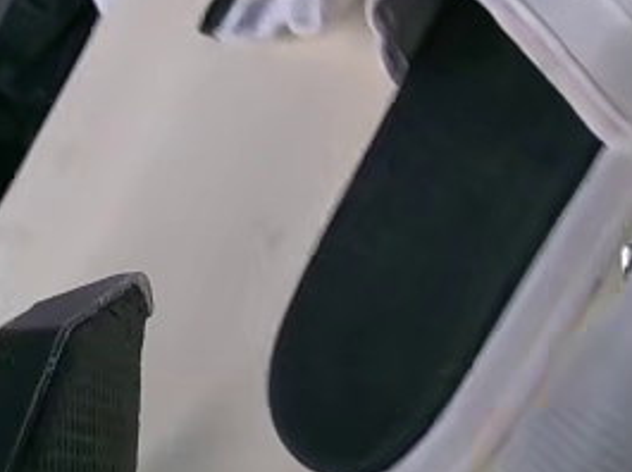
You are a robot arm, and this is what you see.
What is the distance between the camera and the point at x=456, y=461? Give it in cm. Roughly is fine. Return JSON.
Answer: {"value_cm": 23}
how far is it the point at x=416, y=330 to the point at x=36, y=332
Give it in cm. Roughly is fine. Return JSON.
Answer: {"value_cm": 17}
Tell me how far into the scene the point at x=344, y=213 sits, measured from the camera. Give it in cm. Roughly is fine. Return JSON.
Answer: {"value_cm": 28}
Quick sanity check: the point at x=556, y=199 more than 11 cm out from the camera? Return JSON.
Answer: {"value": true}
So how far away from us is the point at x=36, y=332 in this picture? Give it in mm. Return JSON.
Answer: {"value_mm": 81}
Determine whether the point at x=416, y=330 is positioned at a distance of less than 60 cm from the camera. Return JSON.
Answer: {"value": true}
